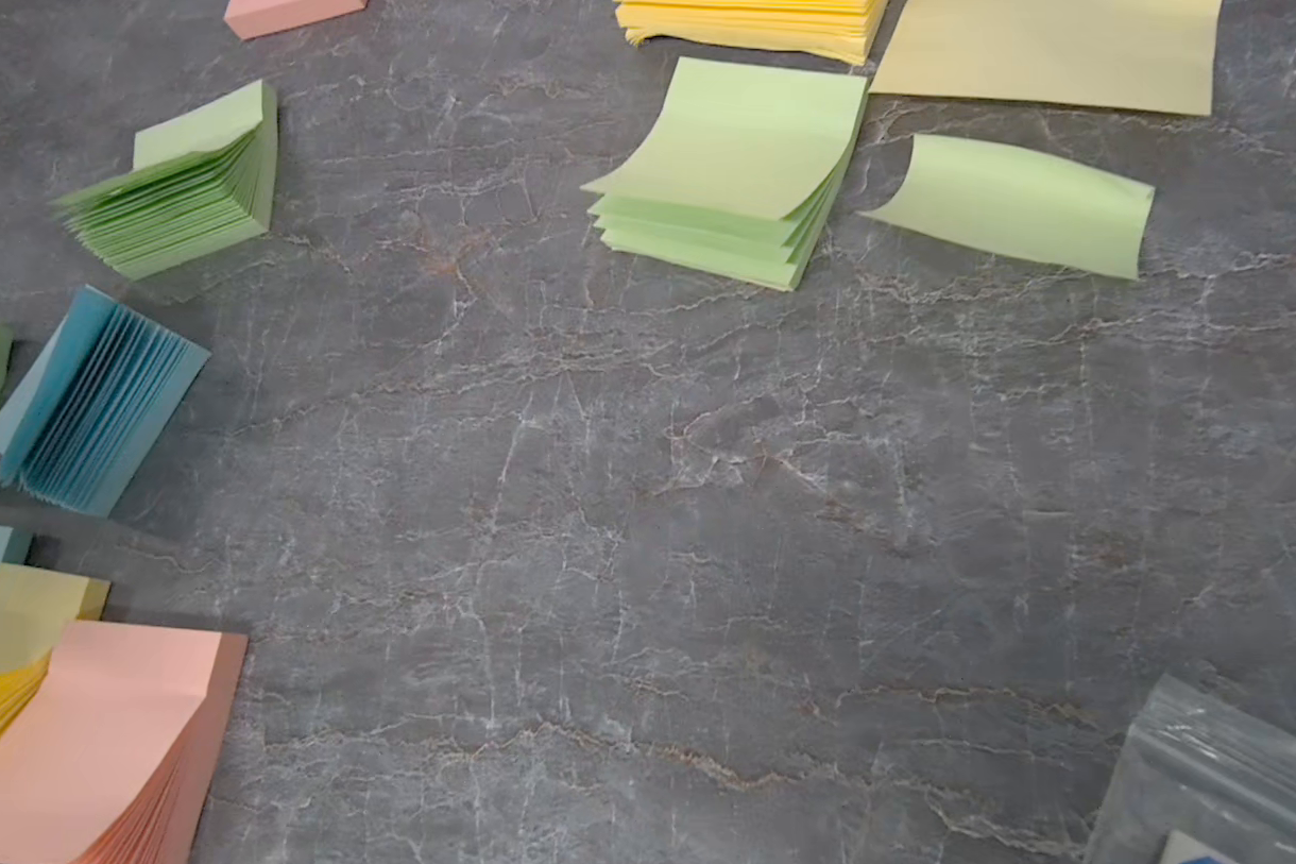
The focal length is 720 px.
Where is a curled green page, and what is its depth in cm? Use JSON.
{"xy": [1011, 206], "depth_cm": 23.2}
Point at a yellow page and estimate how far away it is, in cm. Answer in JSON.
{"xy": [1054, 26], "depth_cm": 24.9}
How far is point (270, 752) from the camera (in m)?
0.251
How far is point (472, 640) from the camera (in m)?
0.242
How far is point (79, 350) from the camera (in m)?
0.282
